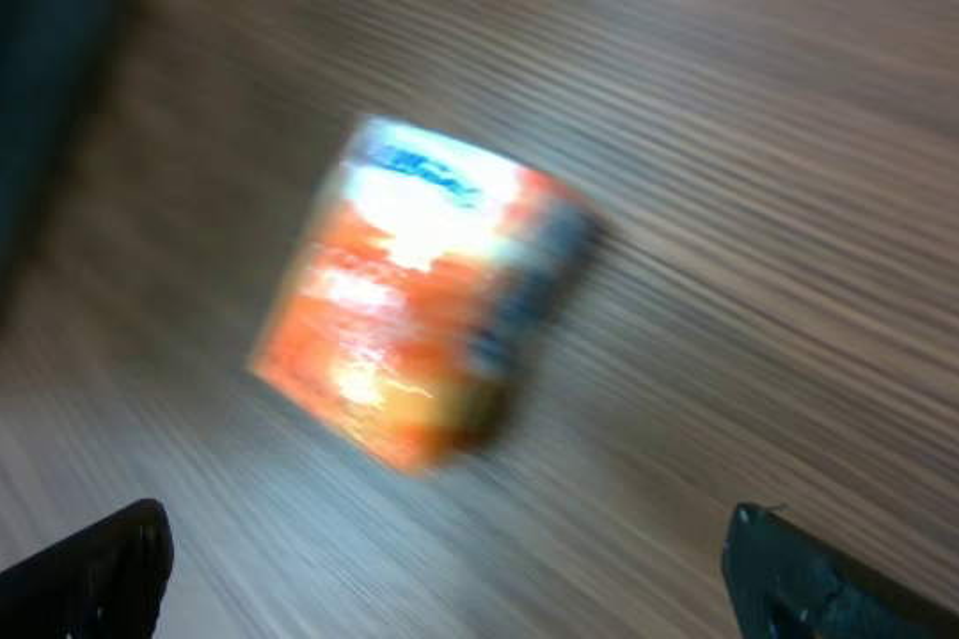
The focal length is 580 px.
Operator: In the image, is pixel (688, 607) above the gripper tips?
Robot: no
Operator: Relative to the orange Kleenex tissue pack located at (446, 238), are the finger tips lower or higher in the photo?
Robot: lower
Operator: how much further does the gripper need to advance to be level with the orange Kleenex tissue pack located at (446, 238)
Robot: ~1.8in
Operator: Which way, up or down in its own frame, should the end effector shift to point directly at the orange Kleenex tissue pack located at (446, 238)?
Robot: up
